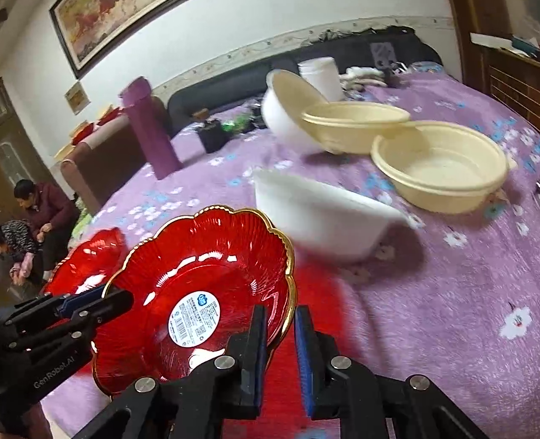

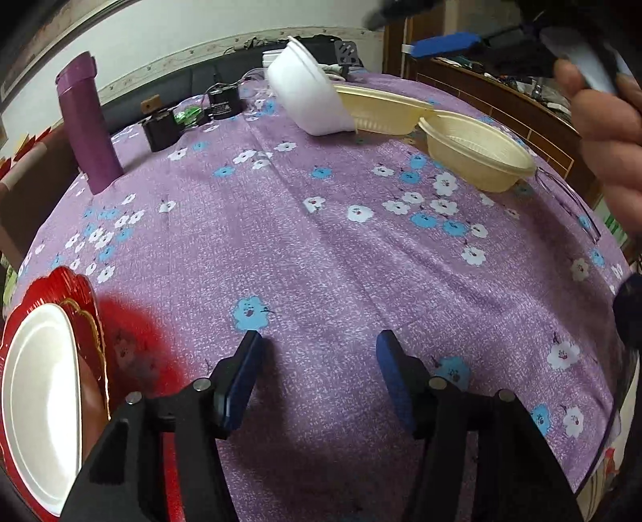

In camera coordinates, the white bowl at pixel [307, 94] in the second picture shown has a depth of 0.2 m.
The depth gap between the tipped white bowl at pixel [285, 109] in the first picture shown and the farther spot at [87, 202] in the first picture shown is 1.0 m.
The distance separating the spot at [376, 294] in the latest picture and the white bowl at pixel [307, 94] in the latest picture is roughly 0.2 m.
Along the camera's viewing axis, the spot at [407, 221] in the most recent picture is 0.2 m out.
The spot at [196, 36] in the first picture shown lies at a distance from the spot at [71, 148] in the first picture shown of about 1.2 m.
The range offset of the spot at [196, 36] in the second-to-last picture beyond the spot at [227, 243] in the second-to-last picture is 1.3 m.
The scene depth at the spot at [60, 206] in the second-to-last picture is 1.6 m.
